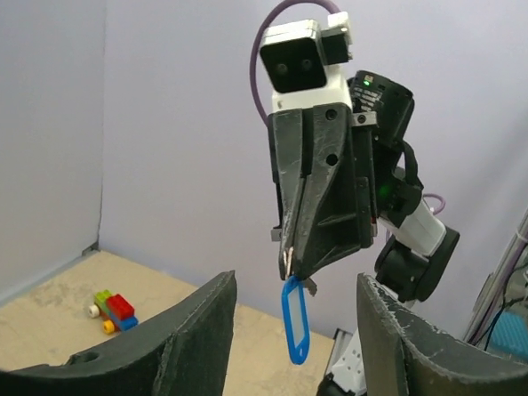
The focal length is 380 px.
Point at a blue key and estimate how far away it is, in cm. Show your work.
Position in the image: (292, 293)
Endpoints: (290, 277), (301, 363)
Apparent span = √((301 − 290)² + (363 − 277)²) = 87 px
True span ≈ 4.6 cm
Depth = focal length × true span ÷ apparent span = 380 × 4.6 ÷ 87 = 20.1 cm
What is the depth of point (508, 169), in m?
0.76
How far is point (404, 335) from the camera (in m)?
0.09
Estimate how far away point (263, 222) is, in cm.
96.2
